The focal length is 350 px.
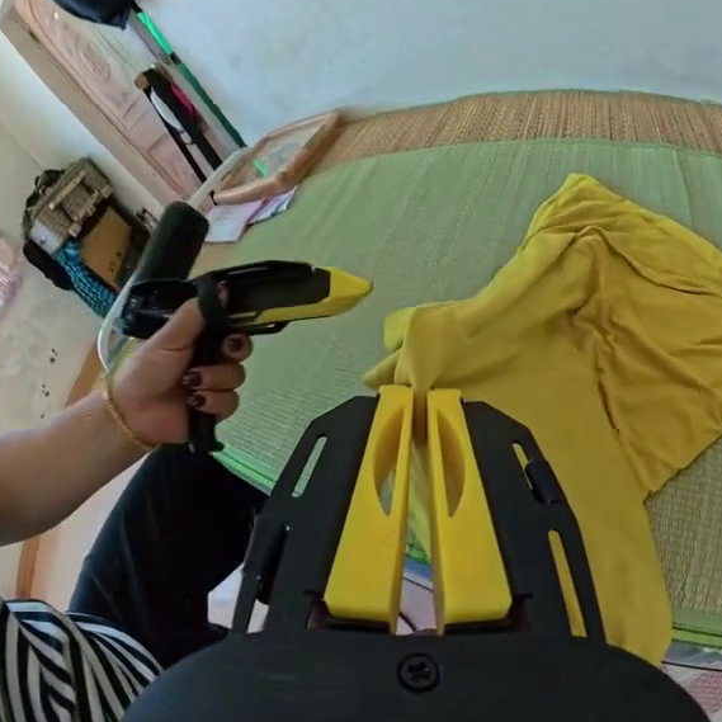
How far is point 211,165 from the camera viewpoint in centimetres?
136.9

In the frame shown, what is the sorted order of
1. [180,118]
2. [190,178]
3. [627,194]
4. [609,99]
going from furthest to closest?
[190,178] > [180,118] > [609,99] > [627,194]

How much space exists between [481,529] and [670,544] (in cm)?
33.3

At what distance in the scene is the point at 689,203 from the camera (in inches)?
15.18

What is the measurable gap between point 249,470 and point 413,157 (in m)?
0.75

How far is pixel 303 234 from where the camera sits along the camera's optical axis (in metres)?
0.82

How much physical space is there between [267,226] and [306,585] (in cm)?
101.0

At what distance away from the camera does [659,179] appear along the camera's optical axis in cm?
43.5

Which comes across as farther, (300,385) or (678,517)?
(300,385)

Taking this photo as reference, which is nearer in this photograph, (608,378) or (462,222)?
(608,378)

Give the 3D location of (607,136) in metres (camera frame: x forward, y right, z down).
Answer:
(0.546, 0.484, -0.489)

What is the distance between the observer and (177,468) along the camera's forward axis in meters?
0.54

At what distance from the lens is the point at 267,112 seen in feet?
3.97

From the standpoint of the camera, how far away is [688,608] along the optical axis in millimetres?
179

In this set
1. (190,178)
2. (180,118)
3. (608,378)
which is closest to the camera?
(608,378)

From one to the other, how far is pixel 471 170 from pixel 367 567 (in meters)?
0.77

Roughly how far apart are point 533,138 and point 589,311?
1.682 ft

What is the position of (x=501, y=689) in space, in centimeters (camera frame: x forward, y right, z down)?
(3.5, 1.9, 4.8)

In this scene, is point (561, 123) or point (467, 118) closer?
point (561, 123)

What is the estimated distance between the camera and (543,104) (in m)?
0.69

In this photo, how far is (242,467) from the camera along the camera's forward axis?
52.7 centimetres

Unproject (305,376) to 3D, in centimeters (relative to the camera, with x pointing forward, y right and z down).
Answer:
(56.8, -9.0, 2.3)

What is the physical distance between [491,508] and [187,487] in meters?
0.58
